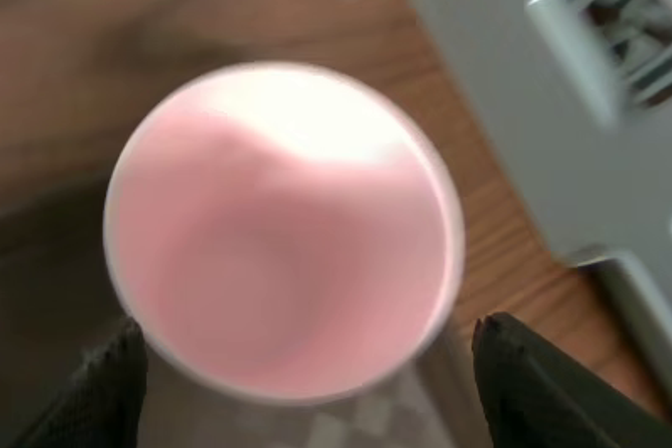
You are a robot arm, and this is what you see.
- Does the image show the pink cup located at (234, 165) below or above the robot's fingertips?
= above
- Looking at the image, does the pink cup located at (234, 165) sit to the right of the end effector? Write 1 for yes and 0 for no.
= 0
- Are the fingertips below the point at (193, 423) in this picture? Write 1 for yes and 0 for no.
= 0
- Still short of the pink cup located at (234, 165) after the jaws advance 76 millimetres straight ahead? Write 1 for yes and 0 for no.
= 0
